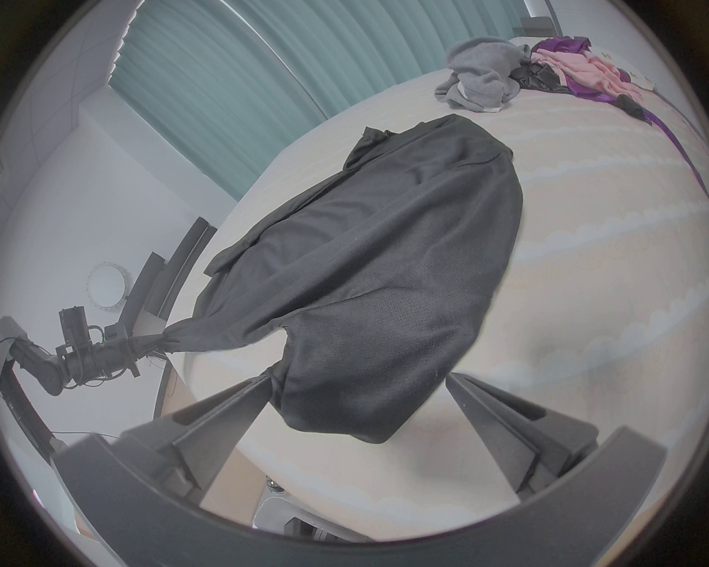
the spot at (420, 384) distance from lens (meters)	0.10
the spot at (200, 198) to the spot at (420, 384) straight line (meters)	2.70
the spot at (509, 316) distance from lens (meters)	0.09
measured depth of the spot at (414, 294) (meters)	0.13
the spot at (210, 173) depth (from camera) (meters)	1.75
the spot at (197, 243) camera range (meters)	1.80
